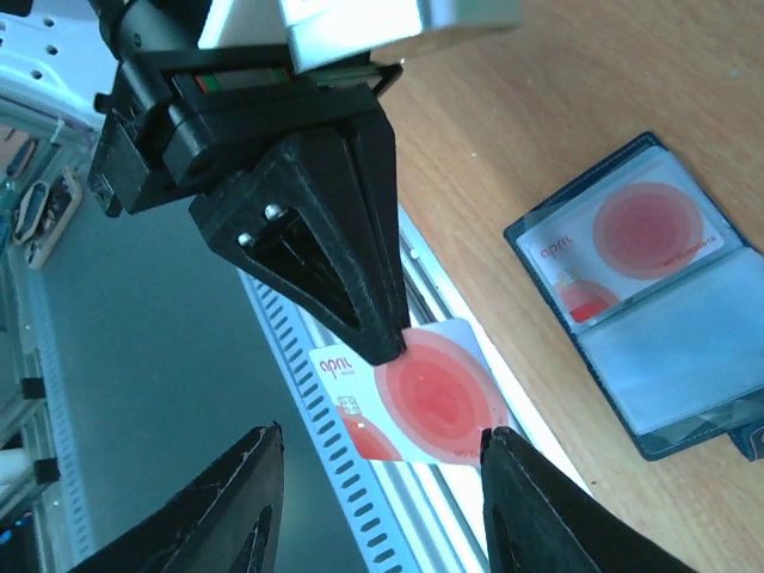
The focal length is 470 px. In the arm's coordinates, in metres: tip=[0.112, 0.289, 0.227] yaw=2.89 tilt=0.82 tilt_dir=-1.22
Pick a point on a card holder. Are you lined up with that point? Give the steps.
Card holder: at (648, 277)
Where the gripper would land, going straight down: (576, 401)
Gap right in the image ~ 0.045 m
Gap up in the image ~ 0.068 m
Image right, in the arm's axes = (cos(yaw), sin(yaw)) = (cos(2.89), sin(2.89)) = (-0.969, 0.249)
Image up, in the arm's axes = (-sin(yaw), cos(yaw)) = (-0.249, -0.969)
Move = gap right * image right + gap up * image up = 0.045 * (-0.969, 0.249) + 0.068 * (-0.249, -0.969) = (-0.061, -0.055) m
Target = tip + move = (0.112, 0.289) + (-0.061, -0.055) = (0.051, 0.234) m
Distance to move = sqrt((-0.061)**2 + (-0.055)**2) = 0.082 m
Lined up (within 0.02 m)? 0.082 >= 0.02, so no
